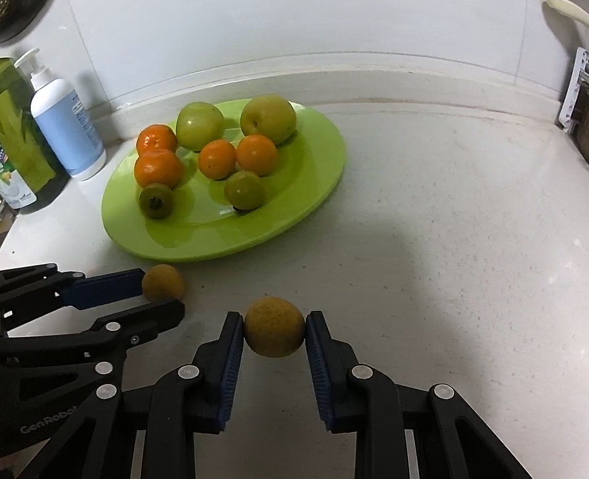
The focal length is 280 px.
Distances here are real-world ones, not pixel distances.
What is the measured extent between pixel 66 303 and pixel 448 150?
33.6 centimetres

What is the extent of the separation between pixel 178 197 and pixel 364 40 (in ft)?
0.890

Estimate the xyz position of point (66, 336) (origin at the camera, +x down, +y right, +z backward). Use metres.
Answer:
(0.040, -0.093, -0.081)

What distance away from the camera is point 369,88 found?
11.62 inches

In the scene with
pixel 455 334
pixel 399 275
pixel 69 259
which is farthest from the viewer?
pixel 69 259

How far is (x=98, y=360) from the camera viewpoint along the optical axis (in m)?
0.083

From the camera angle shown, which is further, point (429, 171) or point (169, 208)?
point (429, 171)

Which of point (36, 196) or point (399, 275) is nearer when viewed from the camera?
point (399, 275)

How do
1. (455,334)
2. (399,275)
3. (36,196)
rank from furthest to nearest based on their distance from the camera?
1. (36,196)
2. (399,275)
3. (455,334)

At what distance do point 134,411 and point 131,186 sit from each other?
0.221 meters

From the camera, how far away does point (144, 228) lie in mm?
188

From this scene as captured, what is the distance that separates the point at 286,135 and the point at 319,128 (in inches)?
1.31

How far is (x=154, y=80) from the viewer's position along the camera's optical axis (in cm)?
27.4

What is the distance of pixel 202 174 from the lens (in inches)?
9.23

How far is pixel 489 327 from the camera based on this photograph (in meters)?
0.135

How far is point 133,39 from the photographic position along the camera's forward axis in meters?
0.224

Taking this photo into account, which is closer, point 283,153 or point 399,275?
point 399,275

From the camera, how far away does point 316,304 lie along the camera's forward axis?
158 mm

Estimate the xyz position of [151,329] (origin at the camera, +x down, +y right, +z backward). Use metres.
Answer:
(0.044, -0.069, -0.118)

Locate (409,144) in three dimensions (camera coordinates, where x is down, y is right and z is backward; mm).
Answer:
(-93, 115, -248)

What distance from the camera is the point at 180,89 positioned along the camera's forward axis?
0.947ft

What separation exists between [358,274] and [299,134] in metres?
0.145

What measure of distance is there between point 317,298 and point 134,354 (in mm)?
120
